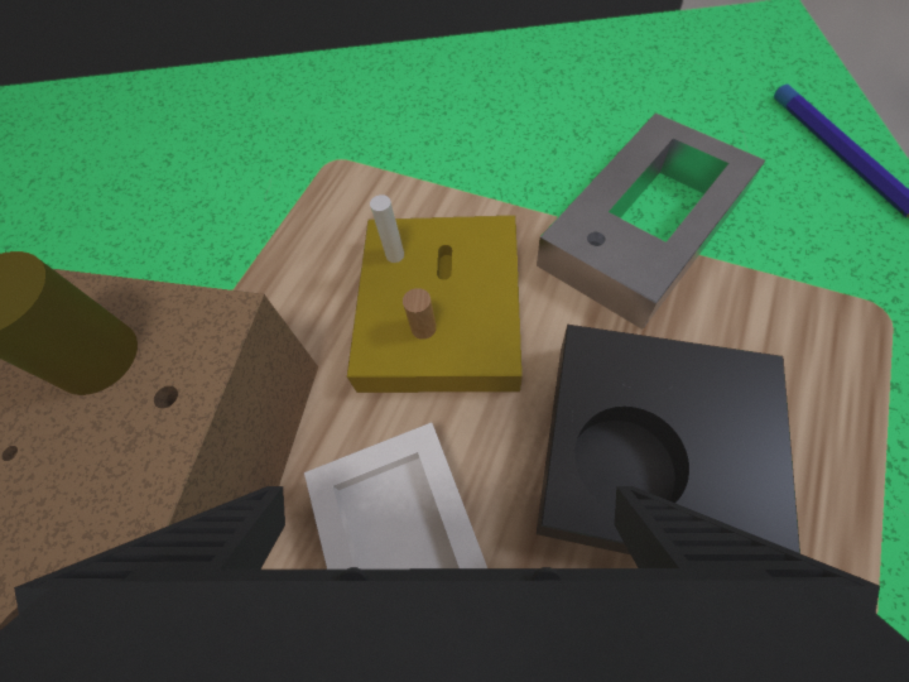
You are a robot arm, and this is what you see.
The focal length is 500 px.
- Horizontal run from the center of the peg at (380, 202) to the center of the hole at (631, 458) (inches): 5
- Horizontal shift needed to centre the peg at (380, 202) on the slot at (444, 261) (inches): 1
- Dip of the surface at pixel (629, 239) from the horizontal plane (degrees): 0
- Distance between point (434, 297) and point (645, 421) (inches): 4
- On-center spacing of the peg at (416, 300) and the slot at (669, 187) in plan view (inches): 5
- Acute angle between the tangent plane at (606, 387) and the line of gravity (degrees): 90
